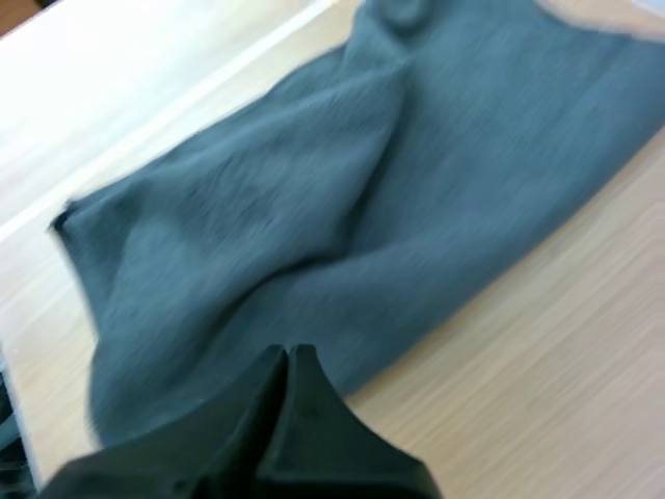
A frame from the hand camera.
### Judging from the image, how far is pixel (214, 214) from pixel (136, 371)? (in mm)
87 mm

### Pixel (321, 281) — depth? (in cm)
21.0 cm

